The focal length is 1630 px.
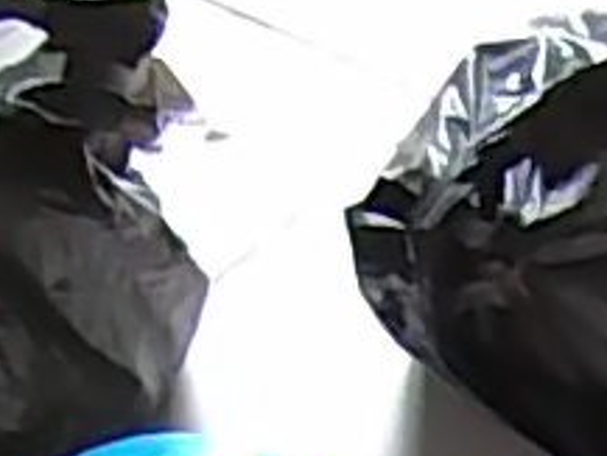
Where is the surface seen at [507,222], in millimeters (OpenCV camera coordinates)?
(78, -2, 626)

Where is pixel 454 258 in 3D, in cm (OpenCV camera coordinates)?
(5.8, 1.2, 63.2)

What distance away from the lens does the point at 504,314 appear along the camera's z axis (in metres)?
0.735

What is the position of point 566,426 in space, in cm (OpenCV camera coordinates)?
(11.2, 8.5, 70.0)

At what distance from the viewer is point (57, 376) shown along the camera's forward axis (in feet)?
2.417

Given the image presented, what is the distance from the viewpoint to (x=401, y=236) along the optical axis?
0.640 meters

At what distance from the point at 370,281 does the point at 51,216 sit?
0.134 m

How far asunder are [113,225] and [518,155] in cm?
17.1

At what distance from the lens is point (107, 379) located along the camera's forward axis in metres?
0.744

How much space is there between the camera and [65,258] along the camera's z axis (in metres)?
0.674

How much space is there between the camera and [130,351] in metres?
0.744

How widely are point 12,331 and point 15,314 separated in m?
0.011

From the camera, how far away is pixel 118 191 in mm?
679

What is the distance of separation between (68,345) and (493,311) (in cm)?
18.9

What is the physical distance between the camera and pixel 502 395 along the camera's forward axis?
70.0 cm

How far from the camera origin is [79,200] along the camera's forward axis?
65.4 centimetres
